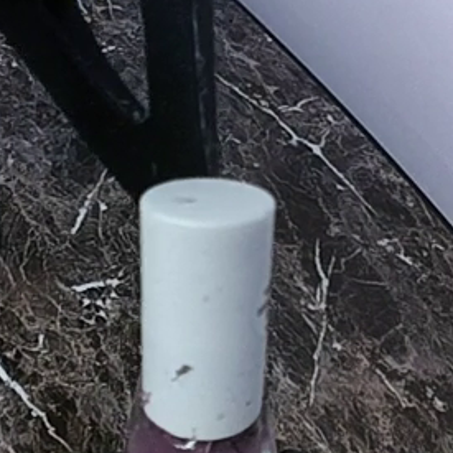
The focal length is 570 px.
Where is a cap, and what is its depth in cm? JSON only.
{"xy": [206, 229], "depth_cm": 5.9}
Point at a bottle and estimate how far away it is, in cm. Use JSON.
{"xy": [200, 443], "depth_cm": 6.9}
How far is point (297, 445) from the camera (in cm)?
39.0
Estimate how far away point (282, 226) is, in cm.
53.7
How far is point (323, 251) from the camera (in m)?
0.53
